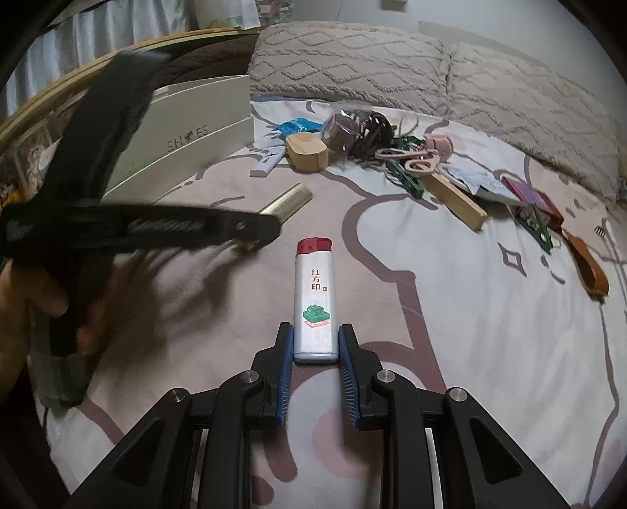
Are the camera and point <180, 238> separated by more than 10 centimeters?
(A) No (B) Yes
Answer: A
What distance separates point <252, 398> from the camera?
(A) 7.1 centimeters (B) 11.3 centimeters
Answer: A
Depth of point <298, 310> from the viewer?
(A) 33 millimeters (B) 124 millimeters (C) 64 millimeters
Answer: B
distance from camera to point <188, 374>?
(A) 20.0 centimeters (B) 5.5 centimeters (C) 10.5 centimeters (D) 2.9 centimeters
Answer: C
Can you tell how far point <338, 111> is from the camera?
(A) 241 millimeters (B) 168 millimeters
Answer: A
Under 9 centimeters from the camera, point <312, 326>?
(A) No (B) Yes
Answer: A
